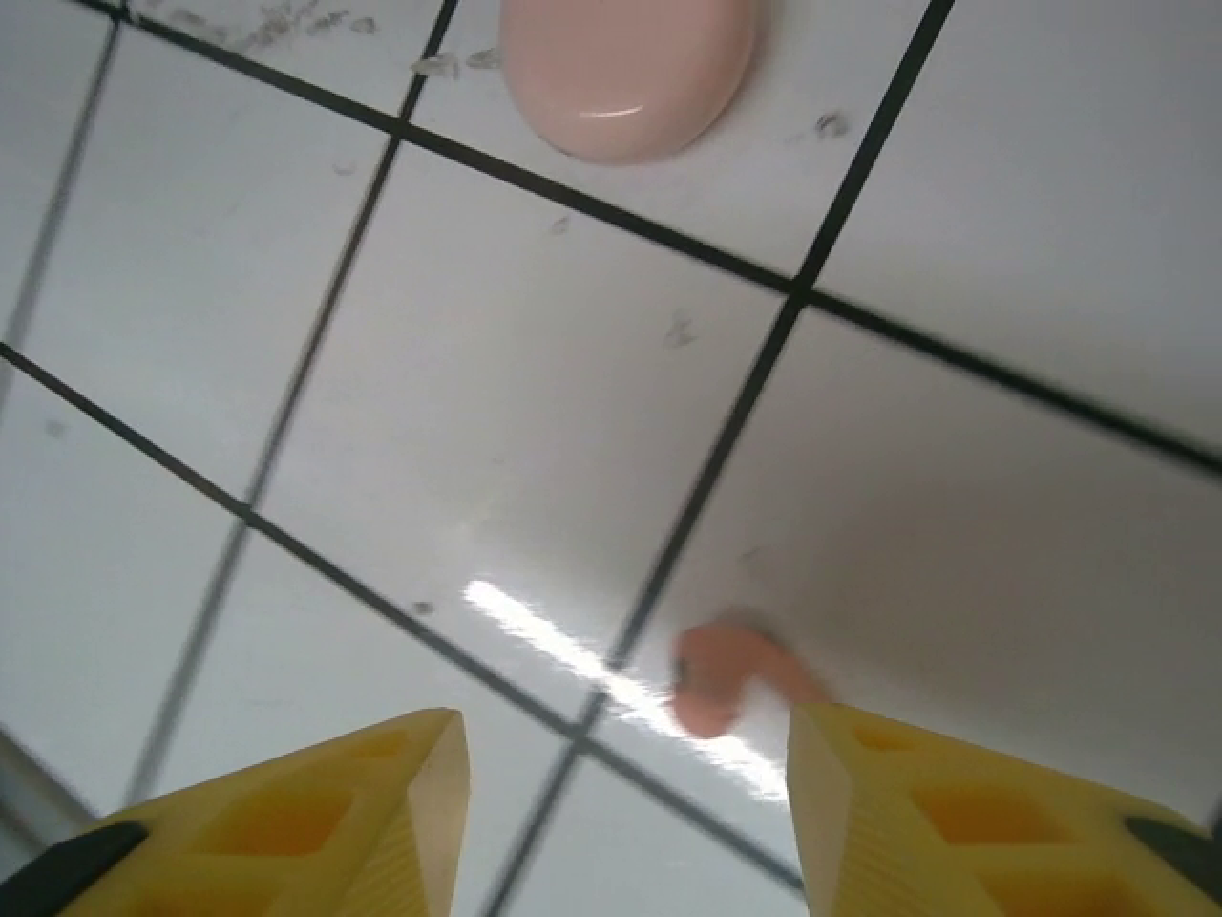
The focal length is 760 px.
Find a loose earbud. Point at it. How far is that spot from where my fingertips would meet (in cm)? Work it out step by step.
Where the fingertips would meet: at (627, 744), depth ≈ 9.3 cm
Loose earbud: at (711, 679), depth ≈ 14.8 cm
Forward = object depth - fingertip depth = 14.8 - 9.3 = 5.5 cm
Right of the fingertips ≈ 1.8 cm
Down from the fingertips ≈ 0.7 cm
Distance = √(forward² + right² + down²) = √(5.5² + 1.8² + 0.7²) = 5.8 cm
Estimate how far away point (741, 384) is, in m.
0.146
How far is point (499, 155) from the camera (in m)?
0.163
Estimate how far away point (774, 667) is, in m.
0.144
